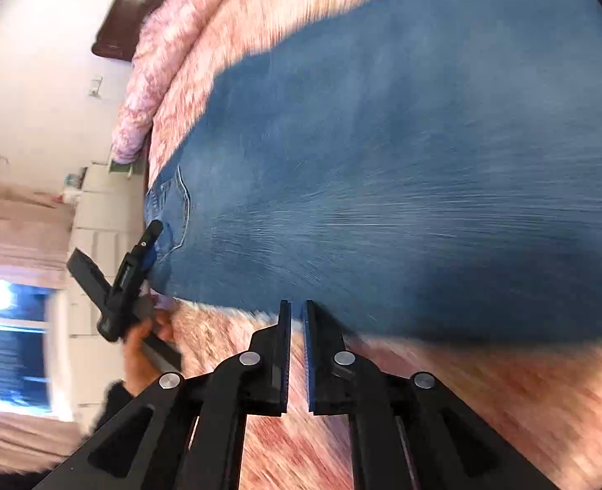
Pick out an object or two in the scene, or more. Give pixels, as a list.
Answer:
- bright window (6,332)

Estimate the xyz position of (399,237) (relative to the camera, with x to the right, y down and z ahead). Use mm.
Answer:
(43, -4, 108)

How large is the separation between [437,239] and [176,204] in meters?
0.31

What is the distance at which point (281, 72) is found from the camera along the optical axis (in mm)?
178

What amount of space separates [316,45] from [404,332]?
7.74 inches

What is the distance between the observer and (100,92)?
1162 mm

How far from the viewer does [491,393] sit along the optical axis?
0.231 ft

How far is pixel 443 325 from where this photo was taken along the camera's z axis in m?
0.09

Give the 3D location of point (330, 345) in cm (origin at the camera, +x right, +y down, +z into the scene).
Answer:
(1.1, 3.9, 9.3)

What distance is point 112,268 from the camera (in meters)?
1.30

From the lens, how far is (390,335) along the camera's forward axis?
0.352 ft

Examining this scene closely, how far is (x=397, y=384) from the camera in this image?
72mm

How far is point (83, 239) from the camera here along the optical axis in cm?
125.2

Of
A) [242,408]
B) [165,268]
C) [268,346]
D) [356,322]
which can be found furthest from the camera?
[165,268]

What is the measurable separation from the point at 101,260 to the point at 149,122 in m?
1.06

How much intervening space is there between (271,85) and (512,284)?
8.49 inches

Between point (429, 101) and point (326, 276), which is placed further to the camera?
point (326, 276)

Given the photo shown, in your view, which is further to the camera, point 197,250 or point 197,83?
point 197,83
